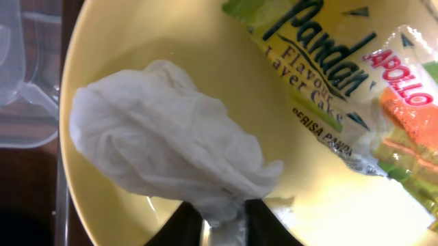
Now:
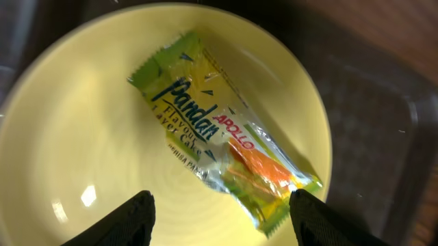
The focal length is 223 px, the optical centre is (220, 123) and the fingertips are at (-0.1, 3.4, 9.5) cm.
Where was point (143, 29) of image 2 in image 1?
out of view
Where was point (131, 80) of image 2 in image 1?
[229, 8]
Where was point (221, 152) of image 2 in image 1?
[372, 115]
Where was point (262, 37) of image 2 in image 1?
out of view
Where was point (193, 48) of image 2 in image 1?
out of view
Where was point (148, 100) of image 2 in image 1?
[258, 38]
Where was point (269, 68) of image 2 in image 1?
out of view
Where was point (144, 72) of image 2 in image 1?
out of view
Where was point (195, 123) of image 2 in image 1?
[328, 71]
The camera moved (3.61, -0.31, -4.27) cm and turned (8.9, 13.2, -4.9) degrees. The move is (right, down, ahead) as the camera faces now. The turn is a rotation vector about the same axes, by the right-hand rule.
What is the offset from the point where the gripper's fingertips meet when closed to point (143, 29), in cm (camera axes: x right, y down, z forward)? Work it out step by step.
In image 1: out of view, so can't triangulate
Depth by eye ≈ 11.1 cm
Right of the camera = (x - centre x) * depth / focal length = (143 - 220) * 11.1 / 223 = -3.8 cm
Down from the camera = (y - centre y) * depth / focal length = (29 - 123) * 11.1 / 223 = -4.7 cm
From the fingertips = (right, down, depth) - fingertips = (-3.8, -4.7, 11.1) - (-0.1, 3.4, 9.5) = (-3.7, -8.1, 1.6) cm
Is that point where the fingertips would close? no
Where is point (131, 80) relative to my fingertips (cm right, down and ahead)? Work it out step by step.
In image 1: (229, 8)
Lens distortion: small
With the camera's turn undone = (229, 8) rotated by (-8.9, -13.2, 4.9) degrees = (186, 47)
Shift in x = 186 - 131 = 55 px
Pixels from centre = 186 - 220 = -34 px
Depth = (focal length * move right - pixels from centre * move ahead) / shift = (223 * 3.61 - (-34) * (-4.27)) / 55 = (805.03 - 145.18) / 55 = 659.85 / 55 = 12.0 cm
Right of the camera = (x - centre x) * depth / focal length = (131 - 220) * 12.0 / 223 = -4.8 cm
Down from the camera = (y - centre y) * depth / focal length = (80 - 123) * 12.0 / 223 = -2.3 cm
From the fingertips = (right, down, depth) - fingertips = (-4.8, -2.3, 12.0) - (-0.1, 3.4, 9.5) = (-4.7, -5.7, 2.5) cm
Is that point where the fingertips would close? no
